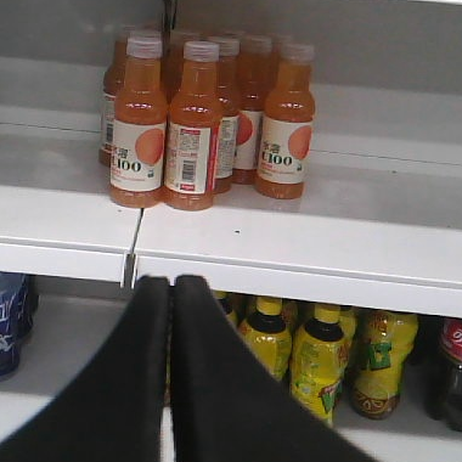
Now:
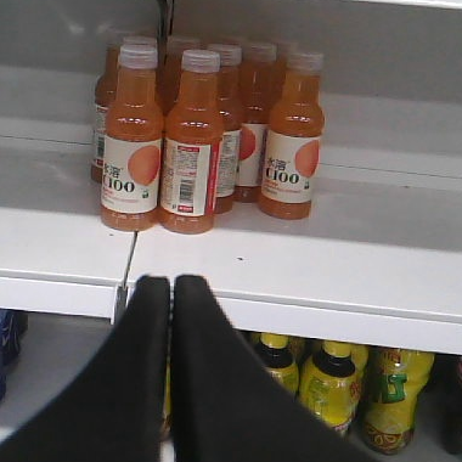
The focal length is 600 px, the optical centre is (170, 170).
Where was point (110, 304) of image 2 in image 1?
[119, 269]
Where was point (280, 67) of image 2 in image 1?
[275, 58]
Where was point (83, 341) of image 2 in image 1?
[91, 318]
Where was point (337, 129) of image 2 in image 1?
[328, 117]
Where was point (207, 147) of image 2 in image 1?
[207, 130]
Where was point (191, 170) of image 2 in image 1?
[192, 152]
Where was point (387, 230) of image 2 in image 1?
[373, 209]
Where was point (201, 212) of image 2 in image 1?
[202, 190]
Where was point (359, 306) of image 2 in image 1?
[344, 272]
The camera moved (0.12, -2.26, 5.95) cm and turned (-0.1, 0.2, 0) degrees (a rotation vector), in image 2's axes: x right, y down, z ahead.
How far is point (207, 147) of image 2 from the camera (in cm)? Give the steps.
In image 1: (207, 130)
Lens distortion: small
Without the rotation = (207, 130) rotated by (0.1, -0.2, 0) degrees = (205, 129)
Shift in y = 129 − 147 = -18 px
Pixels from centre = 129 − 170 = -41 px
Depth = (focal length × move down − pixels from centre × move ahead) ÷ shift = (600 × (-2.26) − (-41) × 5.95) ÷ (-18) = (-1356 − (-243.95)) ÷ (-18) = -1112.05 ÷ (-18) = 61.8 cm
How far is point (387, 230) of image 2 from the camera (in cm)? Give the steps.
In image 1: (373, 209)
Lens distortion: small
Without the rotation = (373, 209) rotated by (0.1, -0.2, 0) degrees = (371, 208)
Shift in y = 208 − 230 = -22 px
Pixels from centre = 208 − 170 = 38 px
Depth = (focal length × move down − pixels from centre × move ahead) ÷ shift = (600 × (-2.26) − 38 × 5.95) ÷ (-22) = (-1356 − 226.1) ÷ (-22) = -1582.1 ÷ (-22) = 71.9 cm
